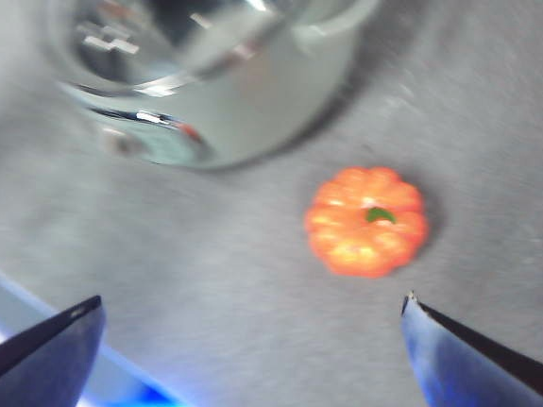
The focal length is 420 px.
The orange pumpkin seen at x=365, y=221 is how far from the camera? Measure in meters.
I'd say 0.290 meters.
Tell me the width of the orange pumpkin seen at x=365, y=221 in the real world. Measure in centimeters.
It's about 8.2 centimeters across.
